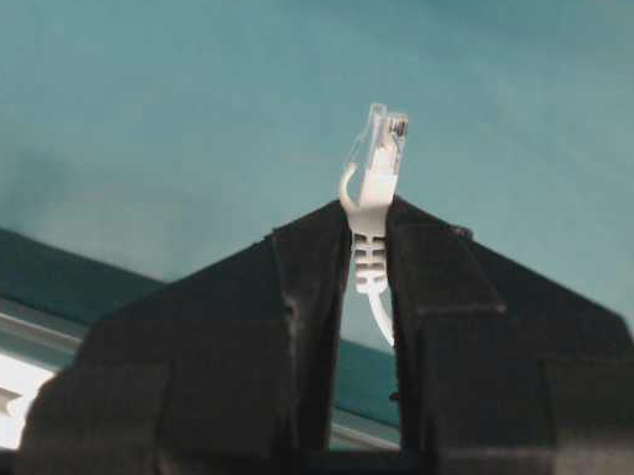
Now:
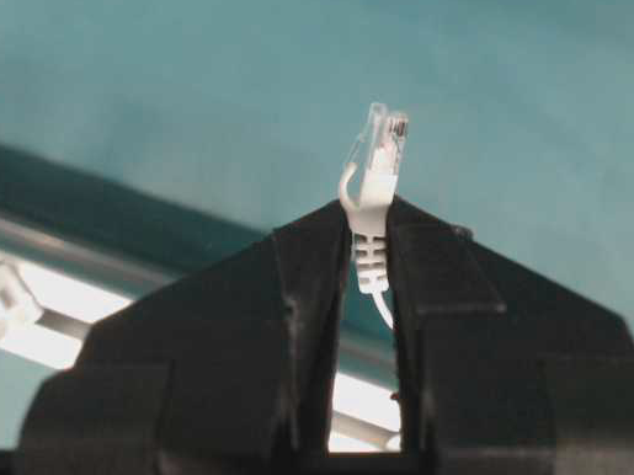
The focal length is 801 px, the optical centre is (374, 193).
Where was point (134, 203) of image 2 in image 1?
[46, 259]
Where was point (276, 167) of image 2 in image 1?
[195, 223]
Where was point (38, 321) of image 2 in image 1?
out of view
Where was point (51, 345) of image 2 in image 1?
out of view
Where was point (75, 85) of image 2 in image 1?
out of view
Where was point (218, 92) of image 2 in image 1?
[134, 144]
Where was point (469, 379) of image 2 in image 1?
on the gripper
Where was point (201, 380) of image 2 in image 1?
on the gripper
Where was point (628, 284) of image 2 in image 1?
hidden
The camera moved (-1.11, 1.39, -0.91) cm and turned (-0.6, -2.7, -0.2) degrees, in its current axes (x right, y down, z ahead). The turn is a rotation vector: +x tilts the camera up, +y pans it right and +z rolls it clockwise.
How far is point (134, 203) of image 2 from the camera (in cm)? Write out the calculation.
Same point in image 1: (46, 259)
Lens distortion: small
Without the rotation = (46, 259) rotated by (0.6, 2.7, 0.2) degrees = (89, 248)
Disparity in x = 89 − 134 = -45 px
Pixels from centre = 89 − 374 = -285 px
Depth = (focal length × move right − pixels from centre × move ahead) / disparity = (801 × (-1.11) − (-285) × (-0.91)) / (-45) = (-889.11 − 259.35) / (-45) = -1148.46 / (-45) = 25.5 cm
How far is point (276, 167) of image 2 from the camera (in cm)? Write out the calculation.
Same point in image 1: (195, 223)
Lens distortion: small
Without the rotation = (195, 223) rotated by (0.6, 2.7, 0.2) degrees = (234, 214)
Disparity in y = 214 − 167 = 47 px
Pixels from centre = 214 − 193 = 21 px
Depth = (focal length × move down − pixels from centre × move ahead) / disparity = (801 × 1.39 − 21 × (-0.91)) / 47 = (1113.39 − (-19.11)) / 47 = 1132.5 / 47 = 24.1 cm
